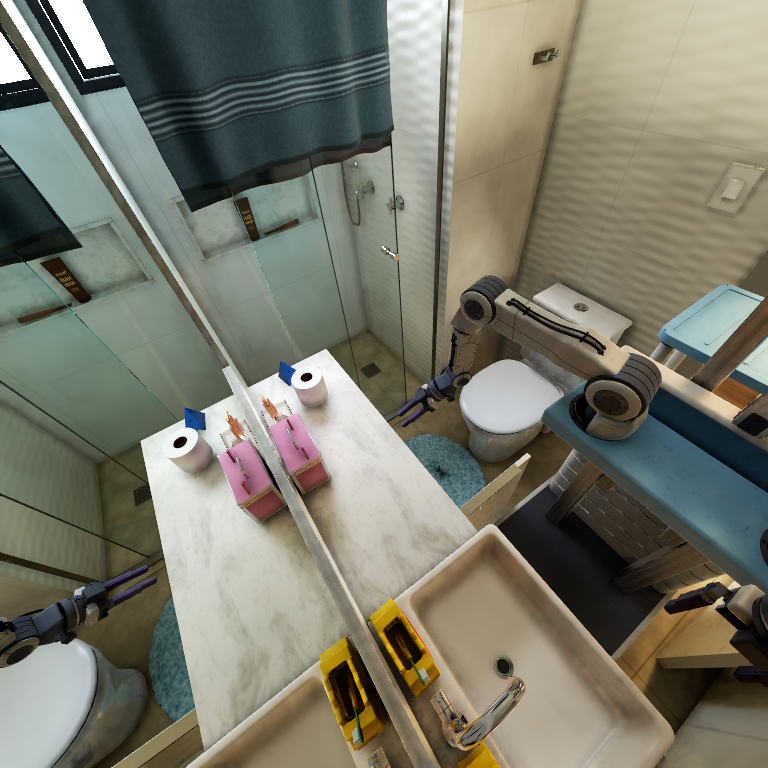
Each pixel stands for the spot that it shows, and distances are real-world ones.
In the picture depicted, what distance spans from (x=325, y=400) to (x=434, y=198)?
0.899 metres

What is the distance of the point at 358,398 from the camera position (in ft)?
3.920

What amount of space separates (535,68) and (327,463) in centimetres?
145.3

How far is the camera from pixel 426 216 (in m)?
1.448

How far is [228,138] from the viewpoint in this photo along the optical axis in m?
0.828

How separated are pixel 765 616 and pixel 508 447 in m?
1.414

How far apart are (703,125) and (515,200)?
60.0cm

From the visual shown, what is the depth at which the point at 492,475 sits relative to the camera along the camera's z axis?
1.833 m

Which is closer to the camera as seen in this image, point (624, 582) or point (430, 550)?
point (430, 550)

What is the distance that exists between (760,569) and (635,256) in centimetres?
113.1

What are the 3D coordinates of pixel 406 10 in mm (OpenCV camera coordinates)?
(69, -1151, 1058)

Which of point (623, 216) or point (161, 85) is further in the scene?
point (623, 216)

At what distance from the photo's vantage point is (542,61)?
1125mm

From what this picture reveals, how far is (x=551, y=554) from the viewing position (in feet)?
4.499

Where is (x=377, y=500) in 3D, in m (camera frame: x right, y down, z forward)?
(-0.018, 0.324, 0.956)

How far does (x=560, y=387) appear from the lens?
168.9 cm

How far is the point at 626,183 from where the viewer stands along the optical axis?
3.967ft

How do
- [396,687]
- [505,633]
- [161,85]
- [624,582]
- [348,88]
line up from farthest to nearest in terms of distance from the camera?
[624,582] → [348,88] → [505,633] → [161,85] → [396,687]

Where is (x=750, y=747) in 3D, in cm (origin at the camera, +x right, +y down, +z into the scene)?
(98.5, 97.6, 92.2)

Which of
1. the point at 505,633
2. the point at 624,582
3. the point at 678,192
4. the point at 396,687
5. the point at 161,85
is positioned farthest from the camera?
the point at 624,582

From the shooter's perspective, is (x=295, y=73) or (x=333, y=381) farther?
(x=333, y=381)

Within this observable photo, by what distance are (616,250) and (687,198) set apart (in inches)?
10.51

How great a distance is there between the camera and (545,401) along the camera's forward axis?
158.3cm
